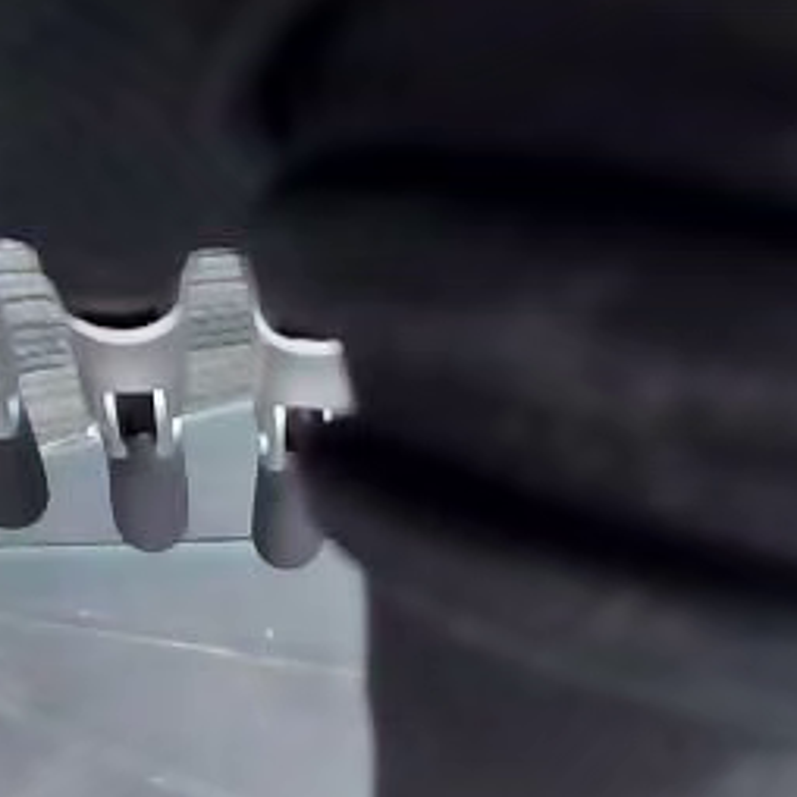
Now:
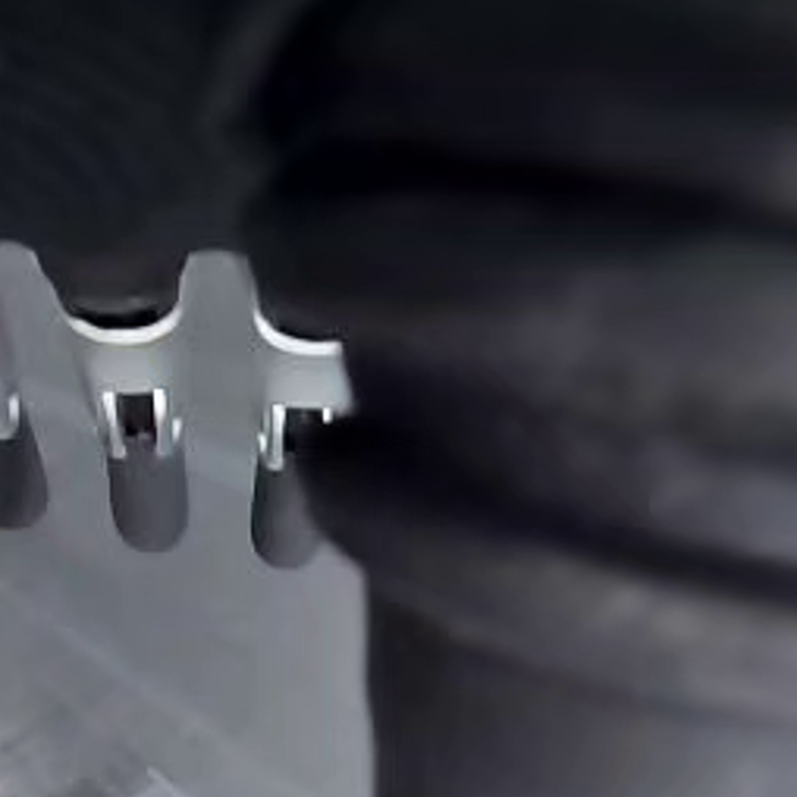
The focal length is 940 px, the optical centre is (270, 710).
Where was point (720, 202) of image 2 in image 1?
on the gripper
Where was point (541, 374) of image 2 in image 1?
on the gripper
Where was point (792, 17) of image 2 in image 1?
on the gripper
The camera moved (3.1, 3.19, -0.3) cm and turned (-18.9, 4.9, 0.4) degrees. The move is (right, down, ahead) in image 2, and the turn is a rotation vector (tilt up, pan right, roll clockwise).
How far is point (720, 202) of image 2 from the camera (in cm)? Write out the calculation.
In image 1: it moves with the camera, so can't triangulate
Depth by eye ≈ 3.9 cm
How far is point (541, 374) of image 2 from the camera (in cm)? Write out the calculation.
In image 1: it moves with the camera, so can't triangulate
Depth by eye ≈ 4.7 cm
